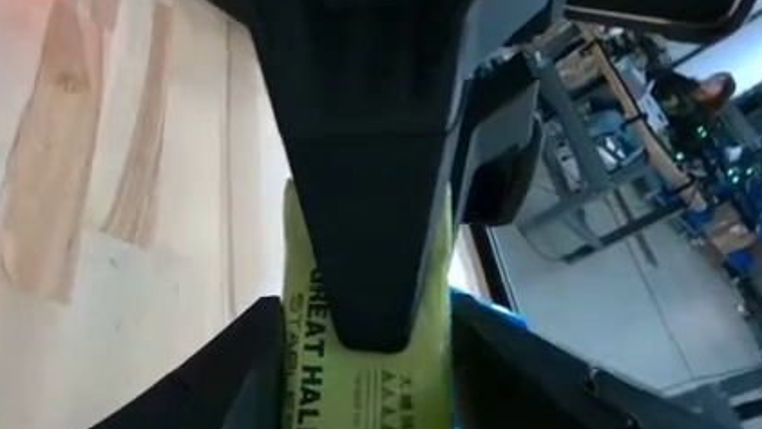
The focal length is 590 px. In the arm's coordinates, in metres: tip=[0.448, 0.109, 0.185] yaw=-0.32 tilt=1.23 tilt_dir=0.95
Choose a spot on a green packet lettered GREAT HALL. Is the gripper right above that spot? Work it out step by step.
Green packet lettered GREAT HALL: at (361, 395)
Going straight down, the gripper lands at: (380, 328)
Offset right in the image ≈ -0.008 m
Offset up in the image ≈ -0.016 m
Image right, in the arm's axes = (cos(yaw), sin(yaw)) = (cos(-0.32), sin(-0.32)) = (0.949, -0.315)
Image up, in the arm's axes = (-sin(yaw), cos(yaw)) = (0.315, 0.949)
Move = offset right * image right + offset up * image up = -0.008 * (0.949, -0.315) + (-0.016) * (0.315, 0.949) = (-0.013, -0.013) m
Goal = tip + move = (0.448, 0.109) + (-0.013, -0.013) = (0.435, 0.096) m
Distance to move = sqrt((-0.013)^2 + (-0.013)^2) = 0.018 m
Lined up (within 0.02 m)? 0.018 < 0.02, so yes
